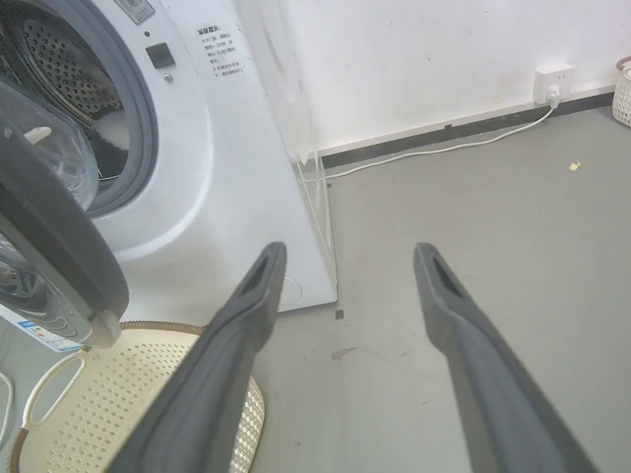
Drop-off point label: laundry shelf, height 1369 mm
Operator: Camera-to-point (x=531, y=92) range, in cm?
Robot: Depth: 87.7 cm.
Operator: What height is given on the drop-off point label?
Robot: 1369 mm
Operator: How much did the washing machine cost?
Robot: I can't tell from the picture.
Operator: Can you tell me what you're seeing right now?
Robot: I see a white front-loading washing machine with its door open, a cream basket below it, and a grey floor running to a white wall with a plugged-in cord, with my two gripper fingers in front.
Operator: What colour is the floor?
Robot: The floor is grey.
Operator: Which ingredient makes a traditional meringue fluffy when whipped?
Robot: Egg whites
